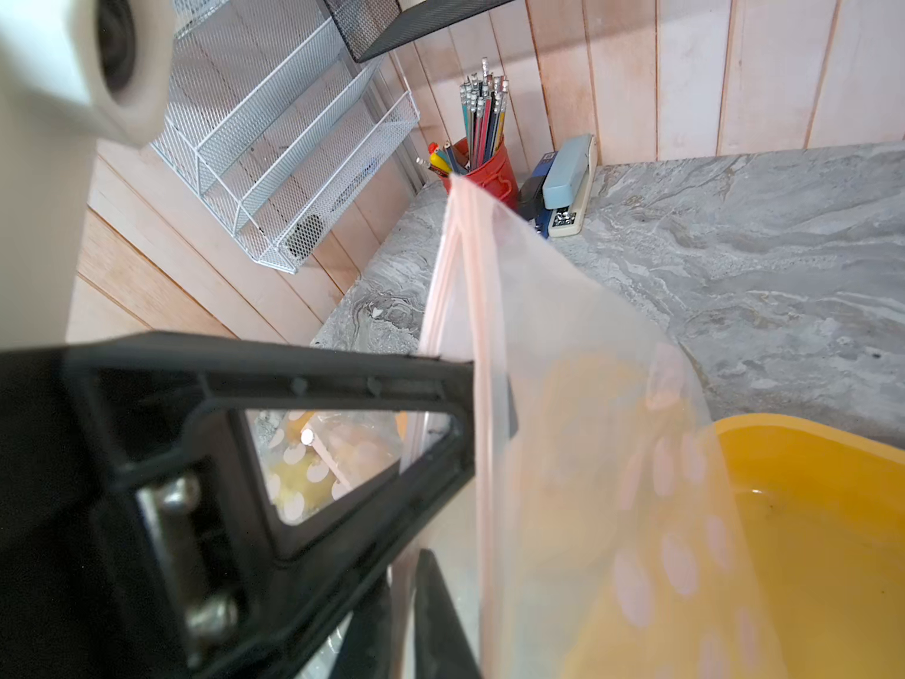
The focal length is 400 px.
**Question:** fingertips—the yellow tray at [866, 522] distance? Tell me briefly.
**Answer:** roughly 13 in

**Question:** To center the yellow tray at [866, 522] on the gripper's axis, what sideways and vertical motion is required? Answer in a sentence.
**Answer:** Move 11 in right and 4 in down.

